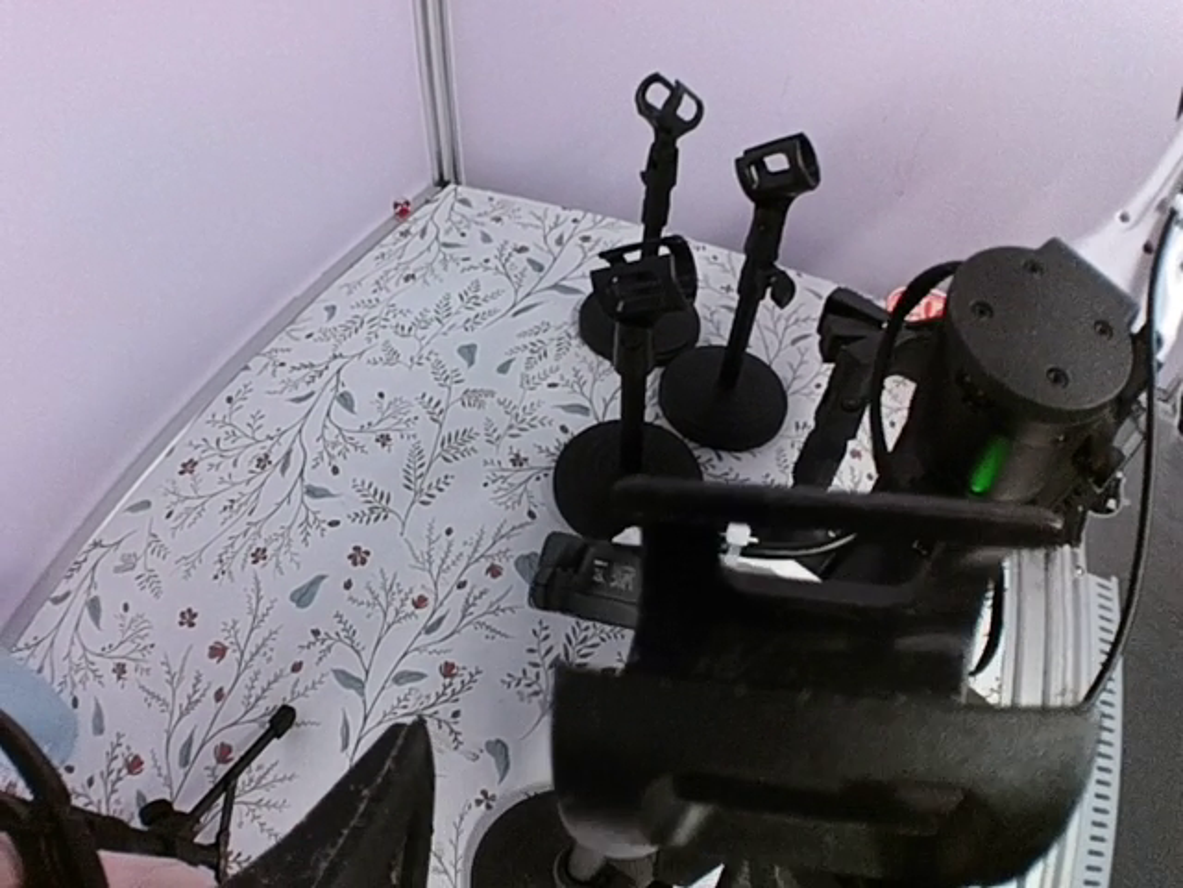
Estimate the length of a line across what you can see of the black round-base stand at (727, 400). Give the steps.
Real span ≈ 10.7 cm
Edge pixels: (662, 382), (783, 416)
Span in pixels = √((783 − 662)² + (416 − 382)²) = 126 px
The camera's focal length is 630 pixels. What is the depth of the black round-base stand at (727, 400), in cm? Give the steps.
Depth = focal length × real span ÷ span in pixels = 630 × 10.7 ÷ 126 = 53.5 cm
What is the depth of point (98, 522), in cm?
43.3
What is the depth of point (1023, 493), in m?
0.152
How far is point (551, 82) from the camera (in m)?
0.672
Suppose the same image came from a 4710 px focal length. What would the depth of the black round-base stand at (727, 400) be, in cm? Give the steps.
Depth = focal length × real span ÷ span in pixels = 4710 × 10.7 ÷ 126 = 400.0 cm
